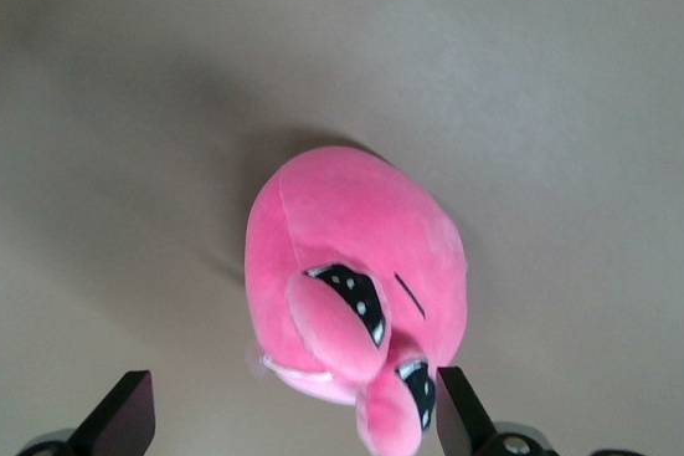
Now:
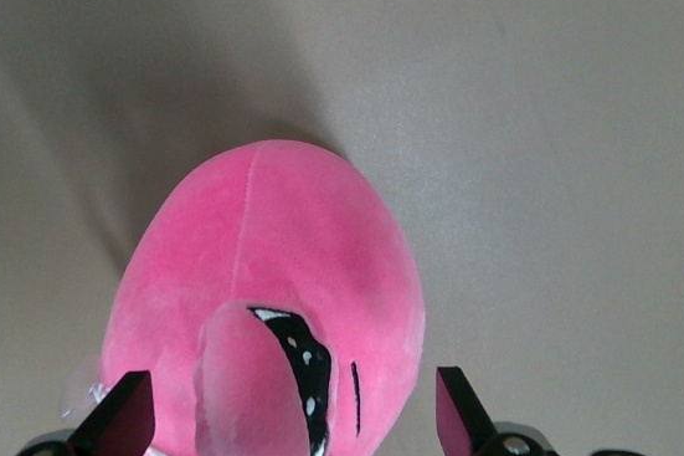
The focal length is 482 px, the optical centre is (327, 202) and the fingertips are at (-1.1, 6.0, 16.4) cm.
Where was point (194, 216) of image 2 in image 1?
[263, 236]
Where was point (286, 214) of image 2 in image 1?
[310, 207]
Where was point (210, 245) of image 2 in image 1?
[277, 248]
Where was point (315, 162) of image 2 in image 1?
[317, 163]
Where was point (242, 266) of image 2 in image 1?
[299, 251]
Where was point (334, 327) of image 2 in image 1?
[370, 259]
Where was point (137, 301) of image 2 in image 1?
[257, 299]
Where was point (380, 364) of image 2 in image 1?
[415, 266]
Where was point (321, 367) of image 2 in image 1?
[364, 286]
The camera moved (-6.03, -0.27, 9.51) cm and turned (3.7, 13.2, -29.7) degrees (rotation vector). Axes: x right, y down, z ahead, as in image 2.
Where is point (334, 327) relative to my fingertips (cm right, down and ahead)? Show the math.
In image 1: (370, 259)
Lens distortion: small
Corrected for the turn = (370, 259) rotated by (-3.7, -13.2, 29.7) degrees = (220, 276)
Parallax in x = 220 - 334 = -114 px
Pixels from centre = 220 - 327 = -107 px
Depth = (focal length * move right - pixels from centre * move ahead) / parallax = (482 * (-6.03) - (-107) * 9.51) / (-114) = (-2906.46 - (-1017.57)) / (-114) = -1888.89 / (-114) = 16.6 cm
Right of the camera = (x - centre x) * depth / focal length = (334 - 327) * 16.6 / 482 = 0.2 cm
Down from the camera = (y - centre y) * depth / focal length = (327 - 202) * 16.6 / 482 = 4.3 cm
From the fingertips = (right, down, depth) - fingertips = (0.2, 4.3, 16.6) - (-1.1, 6.0, 16.4) = (1.3, -1.7, 0.2) cm
Between the fingers? maybe
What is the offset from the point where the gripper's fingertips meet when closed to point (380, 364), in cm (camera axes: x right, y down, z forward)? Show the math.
In image 1: (415, 266)
Lens distortion: small
Corrected for the turn = (415, 266) rotated by (-3.7, -13.2, 29.7) degrees = (257, 303)
Parallax in x = 257 - 380 = -123 px
Pixels from centre = 257 - 327 = -70 px
Depth = (focal length * move right - pixels from centre * move ahead) / parallax = (482 * (-6.03) - (-70) * 9.51) / (-123) = (-2906.46 - (-665.7)) / (-123) = -2240.76 / (-123) = 18.2 cm
Right of the camera = (x - centre x) * depth / focal length = (380 - 327) * 18.2 / 482 = 2.0 cm
Down from the camera = (y - centre y) * depth / focal length = (364 - 202) * 18.2 / 482 = 6.1 cm
From the fingertips = (right, down, depth) - fingertips = (2.0, 6.1, 18.2) - (-1.1, 6.0, 16.4) = (3.1, 0.1, 1.8) cm
Between the fingers? no
